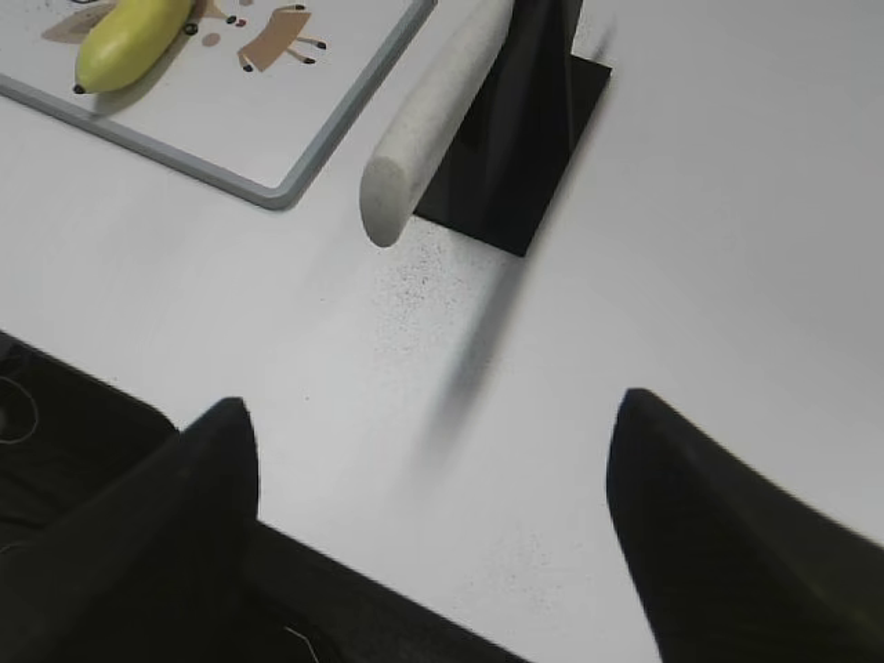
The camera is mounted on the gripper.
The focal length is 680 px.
How far is the handle at (409, 152) from the end effector fingertips? A rough figure will do. Spell it out.

five inches

